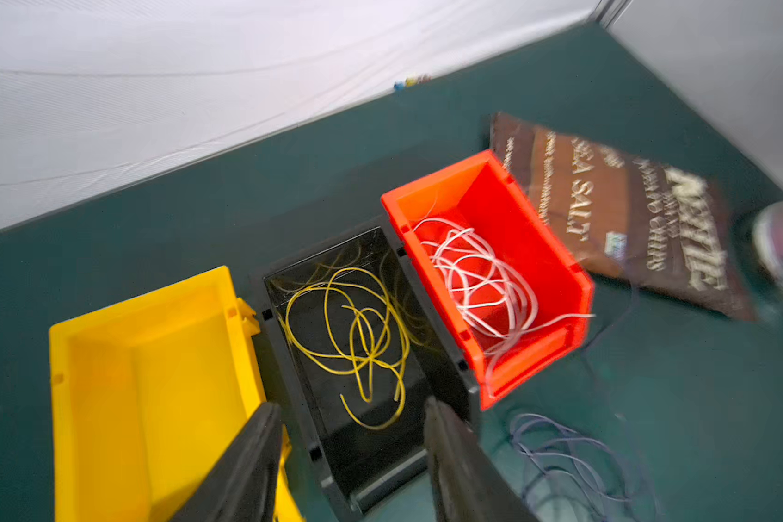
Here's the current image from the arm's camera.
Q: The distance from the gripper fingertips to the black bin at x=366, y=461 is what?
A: Around 7.6 inches to the black bin at x=366, y=461.
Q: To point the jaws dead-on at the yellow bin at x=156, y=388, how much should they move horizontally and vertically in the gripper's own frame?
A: It's 6.6 inches left and 5.3 inches down.
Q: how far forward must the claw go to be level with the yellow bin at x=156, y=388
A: Roughly 4.9 inches.
